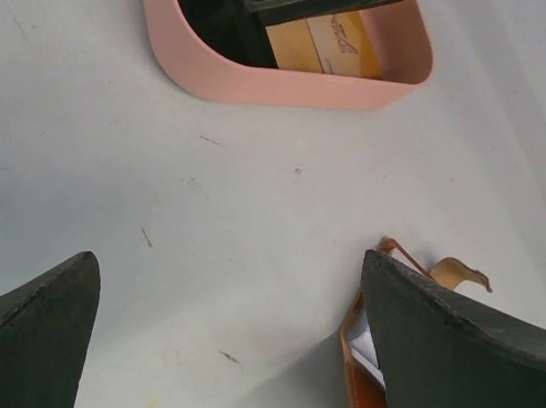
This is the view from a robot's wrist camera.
[request] distance gripper fingertips→the pink tray at pixel (214, 79) (cm)? No need to be exact.
[reply] 13
